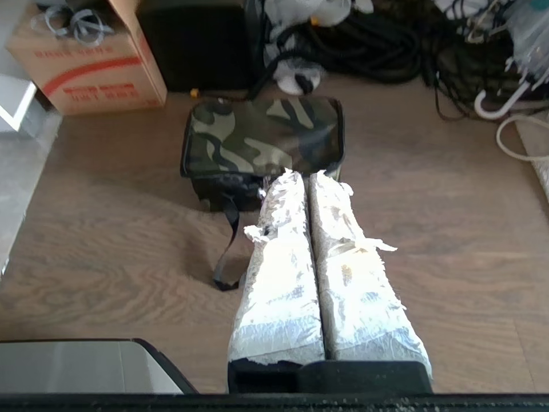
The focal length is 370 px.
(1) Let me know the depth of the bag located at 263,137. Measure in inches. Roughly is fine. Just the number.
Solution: 28
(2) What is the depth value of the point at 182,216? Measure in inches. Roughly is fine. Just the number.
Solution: 33
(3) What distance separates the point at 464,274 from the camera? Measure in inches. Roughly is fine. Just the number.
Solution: 28
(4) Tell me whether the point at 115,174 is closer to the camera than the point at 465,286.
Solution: Nope
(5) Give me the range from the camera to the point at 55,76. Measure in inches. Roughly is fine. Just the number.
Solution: 36
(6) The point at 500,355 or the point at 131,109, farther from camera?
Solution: point at 131,109
